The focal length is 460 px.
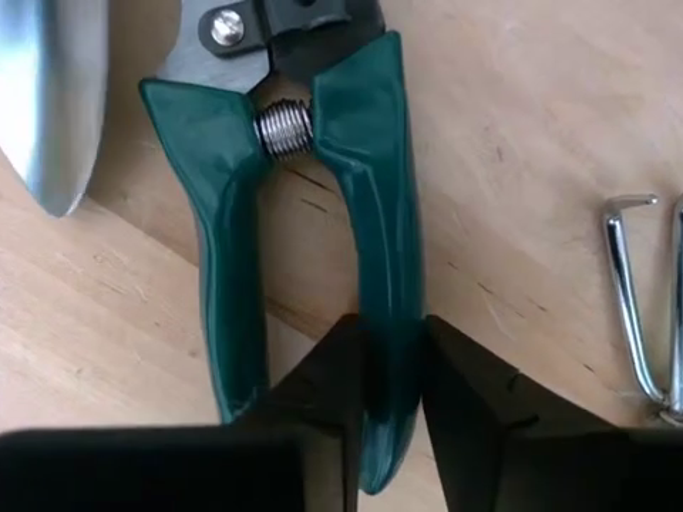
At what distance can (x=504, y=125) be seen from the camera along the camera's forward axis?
98 millimetres

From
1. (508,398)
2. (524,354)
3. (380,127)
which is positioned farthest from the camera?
(524,354)

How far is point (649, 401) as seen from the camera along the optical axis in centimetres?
11.2

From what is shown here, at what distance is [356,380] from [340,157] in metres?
0.04

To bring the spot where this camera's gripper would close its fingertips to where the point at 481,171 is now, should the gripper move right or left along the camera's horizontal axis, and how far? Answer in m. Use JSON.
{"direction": "right", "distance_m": 0.018}

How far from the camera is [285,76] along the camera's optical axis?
87 millimetres

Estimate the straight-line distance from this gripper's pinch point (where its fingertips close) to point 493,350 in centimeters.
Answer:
2.5

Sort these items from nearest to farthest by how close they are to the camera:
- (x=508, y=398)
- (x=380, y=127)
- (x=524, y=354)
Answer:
(x=508, y=398)
(x=380, y=127)
(x=524, y=354)

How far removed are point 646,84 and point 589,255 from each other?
0.04 m

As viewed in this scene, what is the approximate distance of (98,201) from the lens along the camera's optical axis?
104mm

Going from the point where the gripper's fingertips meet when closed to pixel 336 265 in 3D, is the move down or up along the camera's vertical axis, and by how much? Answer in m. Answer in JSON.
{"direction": "up", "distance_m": 0.018}

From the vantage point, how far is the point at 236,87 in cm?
8.8

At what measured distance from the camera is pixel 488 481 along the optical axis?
0.06 m

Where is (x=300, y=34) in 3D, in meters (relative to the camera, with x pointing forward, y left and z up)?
(0.085, 0.007, 0.041)

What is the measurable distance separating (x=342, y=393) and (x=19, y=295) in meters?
0.09

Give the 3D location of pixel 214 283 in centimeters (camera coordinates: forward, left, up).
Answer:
(9.4, 2.6, -0.6)

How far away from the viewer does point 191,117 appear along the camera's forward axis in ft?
0.29

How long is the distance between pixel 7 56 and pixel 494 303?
0.358ft

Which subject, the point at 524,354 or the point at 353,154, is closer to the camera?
the point at 353,154

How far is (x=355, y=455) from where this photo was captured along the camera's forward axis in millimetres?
79

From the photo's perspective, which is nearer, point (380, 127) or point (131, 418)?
point (380, 127)

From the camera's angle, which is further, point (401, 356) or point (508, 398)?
point (401, 356)

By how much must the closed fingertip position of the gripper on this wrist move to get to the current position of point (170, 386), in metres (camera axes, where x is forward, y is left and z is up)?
(0.006, 0.055, -0.013)

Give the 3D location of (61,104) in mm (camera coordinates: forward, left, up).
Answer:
(86, 52, 28)

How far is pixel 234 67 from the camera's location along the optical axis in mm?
87

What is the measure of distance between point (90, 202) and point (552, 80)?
104mm

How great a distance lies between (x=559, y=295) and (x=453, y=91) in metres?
0.05
